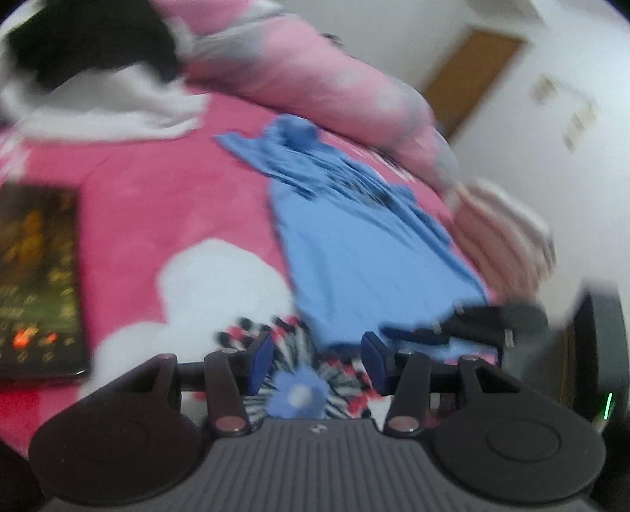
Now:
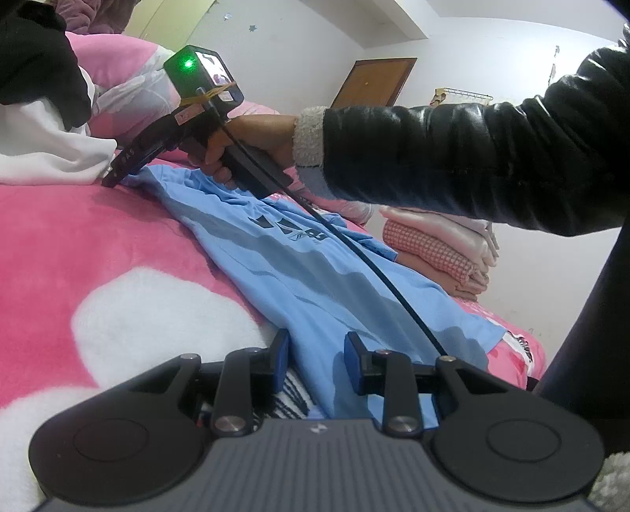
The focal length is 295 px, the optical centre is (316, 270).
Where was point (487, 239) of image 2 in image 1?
[543, 248]
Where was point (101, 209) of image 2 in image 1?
[186, 172]
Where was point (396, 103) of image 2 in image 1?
[502, 80]
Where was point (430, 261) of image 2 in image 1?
[488, 254]
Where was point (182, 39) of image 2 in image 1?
out of view
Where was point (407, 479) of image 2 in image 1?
on the gripper
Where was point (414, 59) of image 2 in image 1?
[527, 41]
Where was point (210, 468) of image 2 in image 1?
on the gripper
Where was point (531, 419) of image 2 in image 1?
on the gripper
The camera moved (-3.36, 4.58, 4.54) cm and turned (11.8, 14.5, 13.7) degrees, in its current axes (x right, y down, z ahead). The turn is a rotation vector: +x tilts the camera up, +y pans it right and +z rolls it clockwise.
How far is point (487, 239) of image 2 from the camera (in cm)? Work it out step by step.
In image 1: (543, 248)
Lens distortion: too large to triangulate
Depth ≈ 63.5 cm
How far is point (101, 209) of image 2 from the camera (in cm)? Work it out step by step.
In image 1: (186, 172)
Lens distortion: too large to triangulate
Depth ≈ 19.8 cm
